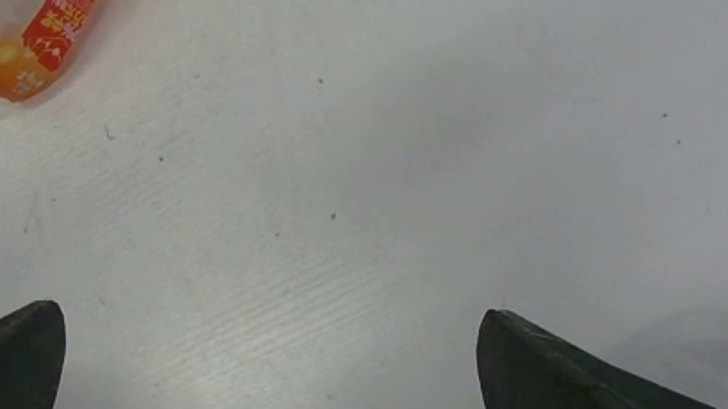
(1) Check whether the pale-capped bottle at (723, 367) sits less than 15cm away from the jaw tips. Return a boolean.
Solution: false
